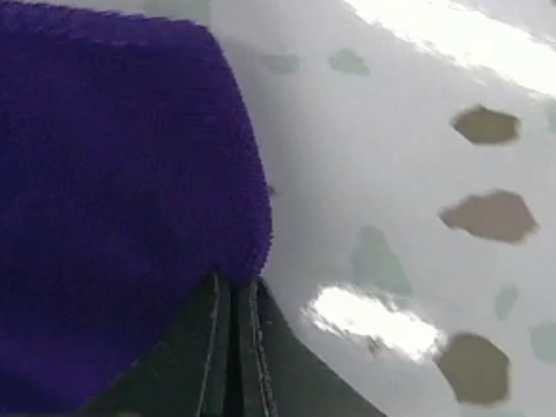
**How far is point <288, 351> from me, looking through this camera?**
Around 102 millimeters

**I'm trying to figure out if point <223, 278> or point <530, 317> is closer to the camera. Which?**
Point <223, 278>

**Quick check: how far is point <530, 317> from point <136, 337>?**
Around 92 millimeters

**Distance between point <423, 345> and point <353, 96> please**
Around 61 millimeters

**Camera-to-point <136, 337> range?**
Around 174 millimeters

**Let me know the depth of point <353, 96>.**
Around 160 millimeters

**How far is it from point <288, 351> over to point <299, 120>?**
Around 71 millimeters

